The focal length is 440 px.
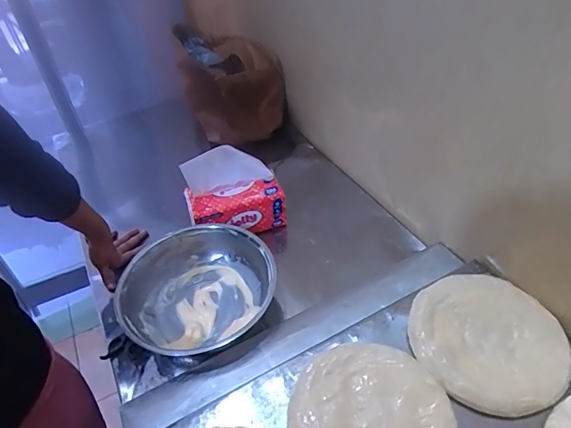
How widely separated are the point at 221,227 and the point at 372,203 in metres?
0.34

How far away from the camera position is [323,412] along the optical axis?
0.55 metres

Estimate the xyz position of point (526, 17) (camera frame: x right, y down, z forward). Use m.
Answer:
(0.272, -0.222, 0.492)

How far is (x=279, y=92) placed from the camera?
113.4 centimetres

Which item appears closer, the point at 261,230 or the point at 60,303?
the point at 261,230

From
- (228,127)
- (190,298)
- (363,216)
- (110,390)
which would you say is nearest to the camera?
(190,298)

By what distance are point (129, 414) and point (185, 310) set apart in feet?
0.64

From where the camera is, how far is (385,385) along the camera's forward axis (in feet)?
1.86

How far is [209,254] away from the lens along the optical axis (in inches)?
33.59

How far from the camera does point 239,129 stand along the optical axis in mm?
1199

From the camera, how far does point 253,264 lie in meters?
0.82

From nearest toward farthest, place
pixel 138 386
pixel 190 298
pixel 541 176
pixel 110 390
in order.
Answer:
pixel 541 176
pixel 138 386
pixel 190 298
pixel 110 390

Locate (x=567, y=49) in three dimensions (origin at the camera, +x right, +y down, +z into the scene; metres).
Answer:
(0.308, -0.180, 0.475)

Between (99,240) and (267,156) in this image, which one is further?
(267,156)

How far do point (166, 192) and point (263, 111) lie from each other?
581mm

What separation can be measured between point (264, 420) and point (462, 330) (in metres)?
0.30

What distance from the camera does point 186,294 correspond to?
0.82m

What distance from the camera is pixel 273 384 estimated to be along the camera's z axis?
0.60 meters

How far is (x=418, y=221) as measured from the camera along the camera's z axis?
875mm

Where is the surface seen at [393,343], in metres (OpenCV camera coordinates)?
(0.152, 0.182, 0.614)

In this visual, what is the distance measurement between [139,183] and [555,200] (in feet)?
4.33

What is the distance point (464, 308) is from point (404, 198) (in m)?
0.30
